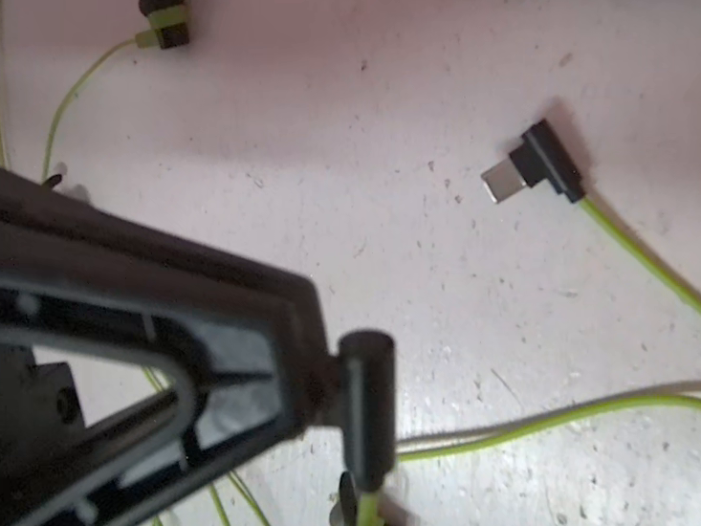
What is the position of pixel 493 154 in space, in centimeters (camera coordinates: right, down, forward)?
(3.8, -2.7, 16.7)

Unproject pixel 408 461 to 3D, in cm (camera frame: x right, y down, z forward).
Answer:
(1.8, 5.6, 20.0)

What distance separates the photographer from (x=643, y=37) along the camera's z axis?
143mm

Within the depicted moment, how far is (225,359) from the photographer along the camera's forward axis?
8.4 cm

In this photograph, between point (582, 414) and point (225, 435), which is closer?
point (225, 435)

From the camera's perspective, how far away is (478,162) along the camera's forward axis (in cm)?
17.0

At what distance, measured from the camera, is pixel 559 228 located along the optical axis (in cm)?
16.2

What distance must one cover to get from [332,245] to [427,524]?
3.33 inches

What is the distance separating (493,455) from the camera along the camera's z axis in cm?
18.4

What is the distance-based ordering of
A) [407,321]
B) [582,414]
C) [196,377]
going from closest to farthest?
[196,377], [582,414], [407,321]

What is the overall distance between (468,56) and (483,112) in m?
0.014

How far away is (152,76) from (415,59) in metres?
0.105

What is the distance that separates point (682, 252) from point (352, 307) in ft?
0.311

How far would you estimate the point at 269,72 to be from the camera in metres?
0.201

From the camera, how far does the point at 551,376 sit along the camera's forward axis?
0.171 m

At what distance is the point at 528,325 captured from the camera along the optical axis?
0.562 feet

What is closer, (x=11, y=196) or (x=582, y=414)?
(x=11, y=196)

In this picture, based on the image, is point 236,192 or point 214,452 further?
point 236,192

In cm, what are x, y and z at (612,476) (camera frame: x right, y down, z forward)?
(6.8, 5.1, 16.7)

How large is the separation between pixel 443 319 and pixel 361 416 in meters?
0.103

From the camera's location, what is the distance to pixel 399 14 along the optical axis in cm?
17.4

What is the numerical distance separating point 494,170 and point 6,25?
221mm

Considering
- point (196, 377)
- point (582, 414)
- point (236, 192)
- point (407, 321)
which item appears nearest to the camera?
point (196, 377)
